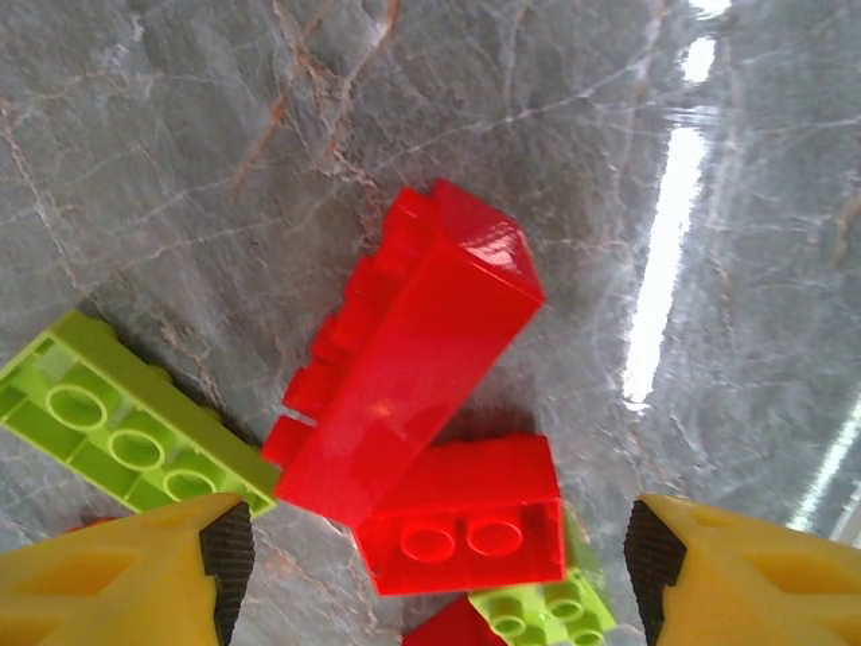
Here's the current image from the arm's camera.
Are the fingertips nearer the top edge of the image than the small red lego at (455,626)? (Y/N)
Y.
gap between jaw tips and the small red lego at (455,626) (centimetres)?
10 centimetres.
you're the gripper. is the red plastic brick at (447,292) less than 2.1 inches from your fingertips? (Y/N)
Y.
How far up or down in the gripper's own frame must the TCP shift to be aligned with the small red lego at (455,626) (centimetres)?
Down: 9 centimetres.
